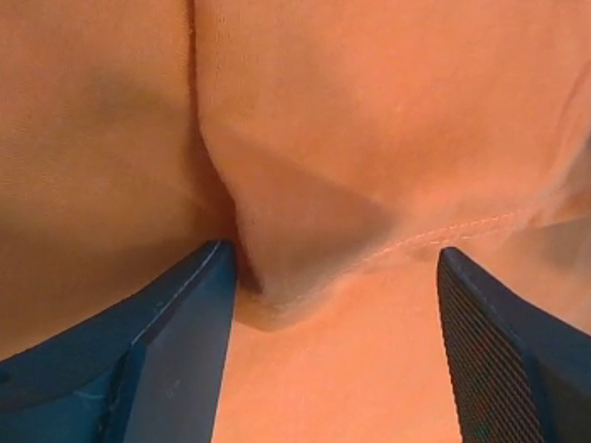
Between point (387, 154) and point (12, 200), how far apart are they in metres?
0.08

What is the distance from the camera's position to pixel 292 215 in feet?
0.48

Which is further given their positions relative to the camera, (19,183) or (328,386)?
(328,386)

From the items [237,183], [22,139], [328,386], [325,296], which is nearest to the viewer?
[22,139]

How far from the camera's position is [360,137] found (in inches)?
5.91

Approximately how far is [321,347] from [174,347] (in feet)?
0.32

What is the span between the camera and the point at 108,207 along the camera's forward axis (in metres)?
0.13

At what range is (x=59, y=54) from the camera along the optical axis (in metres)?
0.11

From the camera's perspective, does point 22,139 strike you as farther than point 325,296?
No

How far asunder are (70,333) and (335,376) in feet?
0.39

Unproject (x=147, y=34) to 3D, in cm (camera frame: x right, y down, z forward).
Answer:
(-2.6, -3.4, 11.9)

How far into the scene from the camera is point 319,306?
17.8 centimetres

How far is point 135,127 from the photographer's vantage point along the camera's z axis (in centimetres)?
12.7

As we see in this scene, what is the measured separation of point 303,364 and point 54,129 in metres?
0.10

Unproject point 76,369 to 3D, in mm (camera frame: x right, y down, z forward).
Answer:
(-26, 17, 81)

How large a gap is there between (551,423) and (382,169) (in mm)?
95

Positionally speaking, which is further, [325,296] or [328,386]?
[328,386]

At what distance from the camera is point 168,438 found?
99 mm

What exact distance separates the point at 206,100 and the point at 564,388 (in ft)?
0.28

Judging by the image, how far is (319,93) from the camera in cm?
13.9

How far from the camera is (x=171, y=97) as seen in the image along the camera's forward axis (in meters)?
0.13

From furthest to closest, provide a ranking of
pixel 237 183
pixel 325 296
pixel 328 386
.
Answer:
pixel 328 386, pixel 325 296, pixel 237 183

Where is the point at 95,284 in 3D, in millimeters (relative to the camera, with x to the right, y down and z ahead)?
(-41, 13, 141)
